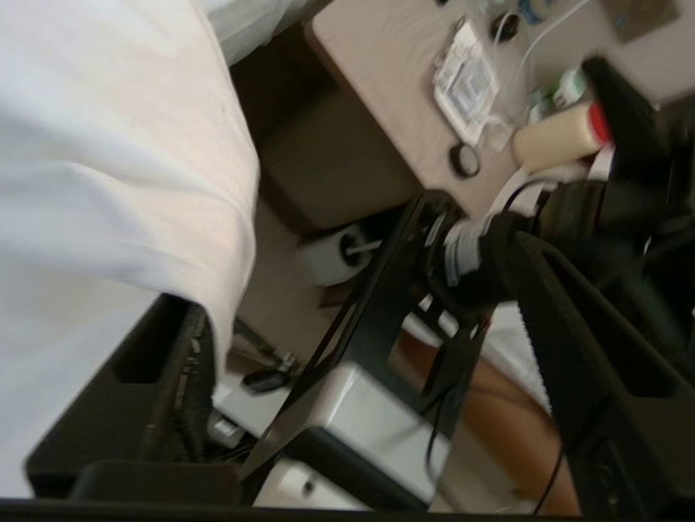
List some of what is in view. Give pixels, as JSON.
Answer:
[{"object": "duvet", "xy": [48, 145]}]

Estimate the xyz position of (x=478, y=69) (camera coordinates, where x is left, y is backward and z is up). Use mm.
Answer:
(-213, -773, 312)

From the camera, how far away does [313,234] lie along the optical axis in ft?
3.719

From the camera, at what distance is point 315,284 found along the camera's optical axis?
1.178 meters

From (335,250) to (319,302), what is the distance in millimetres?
182

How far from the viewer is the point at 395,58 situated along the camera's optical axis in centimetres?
66.9

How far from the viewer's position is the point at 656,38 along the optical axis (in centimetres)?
78.8

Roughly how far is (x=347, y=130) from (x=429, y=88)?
155 millimetres

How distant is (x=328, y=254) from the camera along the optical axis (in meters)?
1.079

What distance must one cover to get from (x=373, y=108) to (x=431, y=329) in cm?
33.0

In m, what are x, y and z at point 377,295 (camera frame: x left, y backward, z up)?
(-0.026, -0.413, -0.030)

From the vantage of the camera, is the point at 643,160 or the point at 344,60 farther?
the point at 344,60

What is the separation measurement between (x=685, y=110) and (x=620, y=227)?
8.1 cm

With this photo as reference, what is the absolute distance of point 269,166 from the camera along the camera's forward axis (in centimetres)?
98.4

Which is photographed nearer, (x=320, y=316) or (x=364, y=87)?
(x=364, y=87)

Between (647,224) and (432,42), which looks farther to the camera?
(432,42)

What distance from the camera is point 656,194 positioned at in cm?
28.7

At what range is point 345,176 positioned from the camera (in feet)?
2.910
